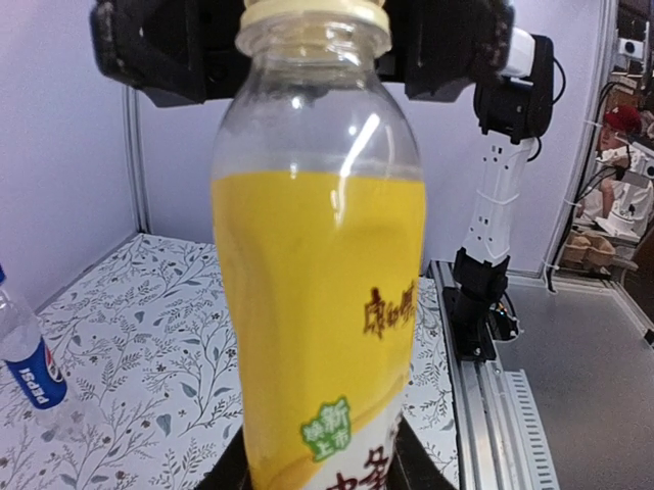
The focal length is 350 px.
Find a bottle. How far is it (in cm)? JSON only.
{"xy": [319, 188], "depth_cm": 4.5}
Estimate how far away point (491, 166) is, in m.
0.417
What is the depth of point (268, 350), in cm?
4.7
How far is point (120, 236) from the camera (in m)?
0.768
